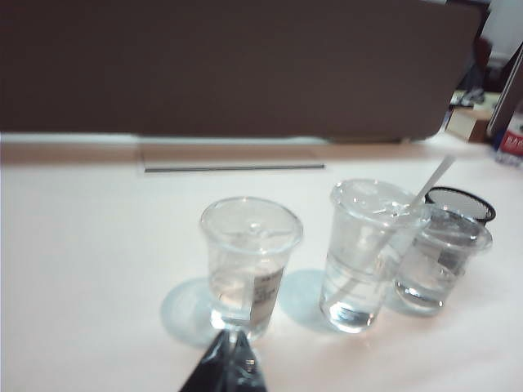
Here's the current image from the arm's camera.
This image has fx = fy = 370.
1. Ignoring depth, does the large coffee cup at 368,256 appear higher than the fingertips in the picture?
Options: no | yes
yes
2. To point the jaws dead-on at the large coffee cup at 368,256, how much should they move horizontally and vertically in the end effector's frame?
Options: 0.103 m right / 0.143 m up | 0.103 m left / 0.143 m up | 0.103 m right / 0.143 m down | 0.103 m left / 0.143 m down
0.103 m right / 0.143 m down
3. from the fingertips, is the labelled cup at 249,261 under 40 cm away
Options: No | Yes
Yes
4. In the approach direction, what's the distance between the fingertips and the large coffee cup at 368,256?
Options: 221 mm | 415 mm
221 mm
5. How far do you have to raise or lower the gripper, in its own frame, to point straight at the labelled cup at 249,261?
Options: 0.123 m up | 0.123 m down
0.123 m down
